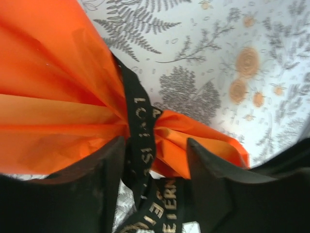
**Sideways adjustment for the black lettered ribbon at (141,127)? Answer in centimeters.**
1 cm left.

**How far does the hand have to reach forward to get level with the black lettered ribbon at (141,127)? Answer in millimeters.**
13 mm.

